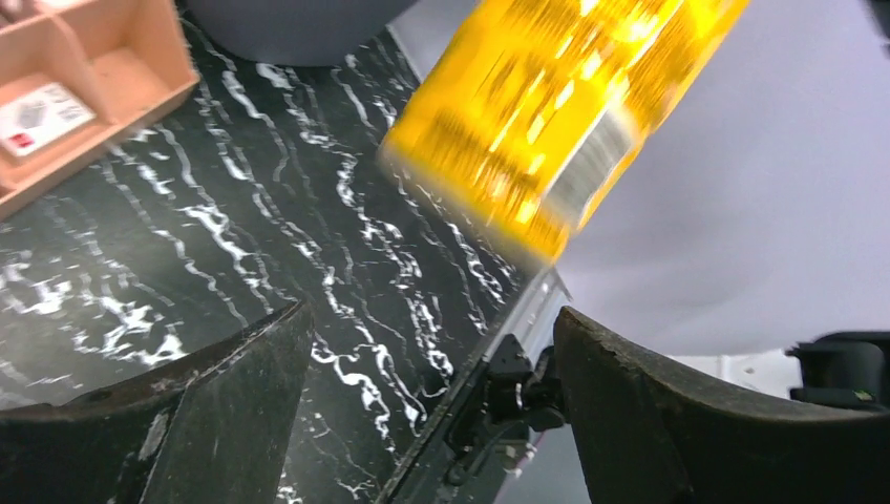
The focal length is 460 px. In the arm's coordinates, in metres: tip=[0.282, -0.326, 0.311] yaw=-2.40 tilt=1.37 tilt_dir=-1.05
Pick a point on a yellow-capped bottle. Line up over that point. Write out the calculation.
Yellow-capped bottle: at (560, 78)
Spot straight below the gripper: (156, 386)
Offset right in the image ≈ -0.020 m, ignoring height (the point only appears right of the landing spot because of the viewpoint)
Offset up in the image ≈ 0.043 m
Image right, in the arm's axes = (cos(yaw), sin(yaw)) = (cos(-2.40), sin(-2.40)) = (-0.737, -0.675)
Image up, in the arm's axes = (-sin(yaw), cos(yaw)) = (0.675, -0.737)
Move = offset right × image right + offset up × image up = -0.020 × (-0.737, -0.675) + 0.043 × (0.675, -0.737) = (0.044, -0.018) m
New position = tip + move = (0.282, -0.326) + (0.044, -0.018) = (0.326, -0.344) m
Distance to move = √(0.044² + (-0.018)²) = 0.048 m
Lined up before moving (within 0.02 m)? 0.048 ≥ 0.02, so no
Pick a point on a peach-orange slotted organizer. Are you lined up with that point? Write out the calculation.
Peach-orange slotted organizer: at (93, 88)
Spot straight below the gripper: (156, 386)
Offset right in the image ≈ -0.097 m
Offset up in the image ≈ 0.185 m
Image right, in the arm's axes = (cos(yaw), sin(yaw)) = (cos(-2.40), sin(-2.40)) = (-0.737, -0.675)
Image up, in the arm's axes = (-sin(yaw), cos(yaw)) = (0.675, -0.737)
Move = offset right × image right + offset up × image up = -0.097 × (-0.737, -0.675) + 0.185 × (0.675, -0.737) = (0.196, -0.071) m
New position = tip + move = (0.282, -0.326) + (0.196, -0.071) = (0.478, -0.397) m
Distance to move = √(0.196² + (-0.071)²) = 0.208 m
Lined up (within 0.02 m)? 0.208 ≥ 0.02, so no
